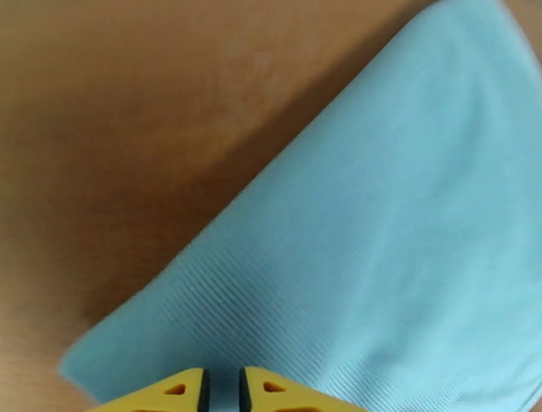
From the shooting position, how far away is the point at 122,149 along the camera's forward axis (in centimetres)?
10.4

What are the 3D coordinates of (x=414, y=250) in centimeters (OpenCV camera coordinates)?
(5.2, 1.6, 12.0)

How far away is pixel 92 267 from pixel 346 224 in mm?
83

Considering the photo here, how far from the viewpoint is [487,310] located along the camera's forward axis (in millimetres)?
129

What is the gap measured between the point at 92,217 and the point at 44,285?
31mm

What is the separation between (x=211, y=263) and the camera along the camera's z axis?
0.101 m

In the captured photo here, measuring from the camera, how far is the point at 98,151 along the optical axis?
0.336 ft

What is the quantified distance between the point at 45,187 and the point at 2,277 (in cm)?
3.8

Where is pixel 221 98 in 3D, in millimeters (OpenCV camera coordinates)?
(-15, -34, 110)

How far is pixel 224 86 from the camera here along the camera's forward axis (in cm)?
11.0

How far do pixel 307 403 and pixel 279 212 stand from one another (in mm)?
56

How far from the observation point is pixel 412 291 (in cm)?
12.1

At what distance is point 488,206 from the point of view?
128 millimetres

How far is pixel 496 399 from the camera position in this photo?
13.8 centimetres

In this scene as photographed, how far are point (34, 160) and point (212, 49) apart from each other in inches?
2.74

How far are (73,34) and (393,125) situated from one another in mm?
114

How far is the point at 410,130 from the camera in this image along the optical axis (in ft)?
0.387

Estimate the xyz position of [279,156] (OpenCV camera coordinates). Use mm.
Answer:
(3, -15, 111)

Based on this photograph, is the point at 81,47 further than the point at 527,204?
No
